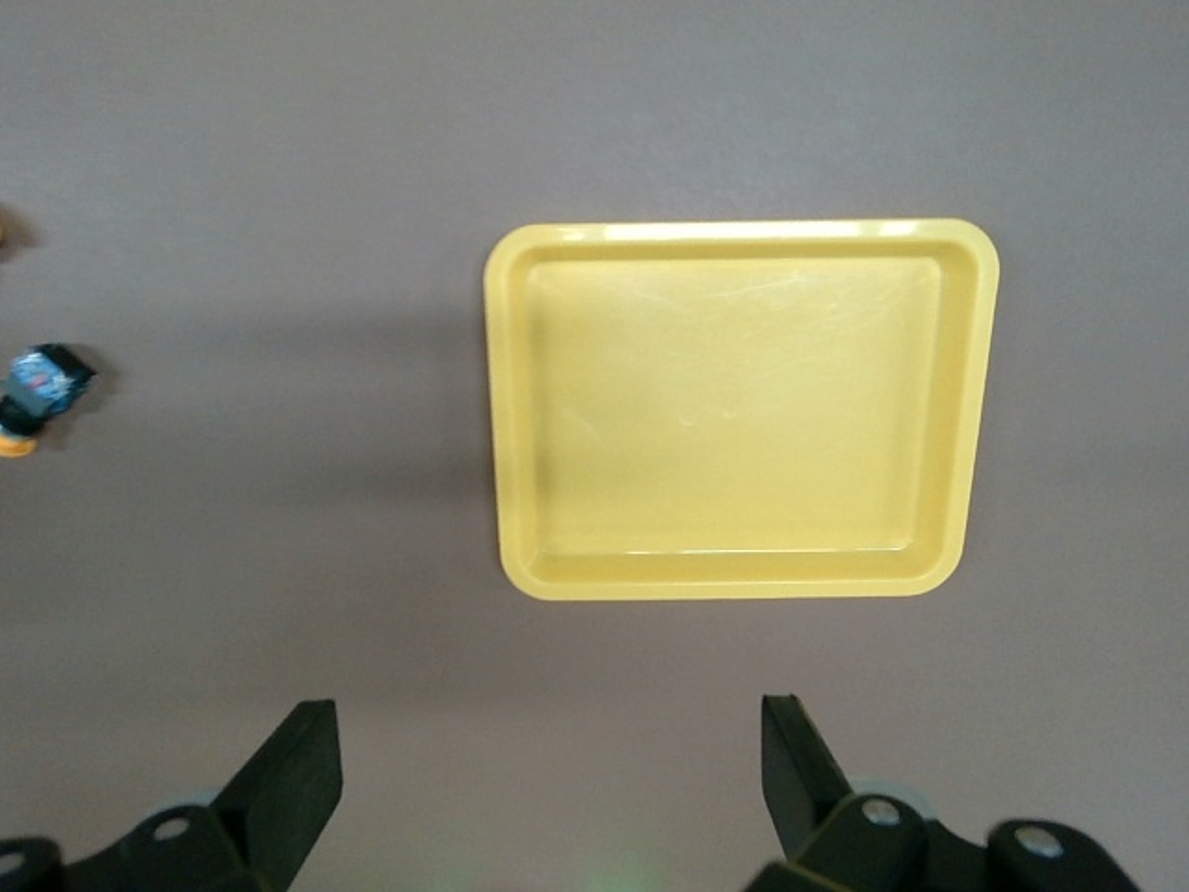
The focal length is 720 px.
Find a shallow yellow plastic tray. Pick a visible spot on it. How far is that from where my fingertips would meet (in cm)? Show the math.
Where the fingertips would meet: at (551, 710), depth ≈ 16.4 cm
Shallow yellow plastic tray: at (736, 407), depth ≈ 51.3 cm
Ahead = object depth − fingertip depth = 51.3 − 16.4 = 34.9 cm
Right of the fingertips ≈ 10.9 cm
Down from the fingertips ≈ -8.9 cm
Total distance = √(ahead² + right² + down²) = √(34.9² + 10.9² + (-8.9)²) = 37.6 cm
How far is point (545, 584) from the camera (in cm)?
52.2
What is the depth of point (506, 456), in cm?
49.8
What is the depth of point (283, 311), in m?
0.497
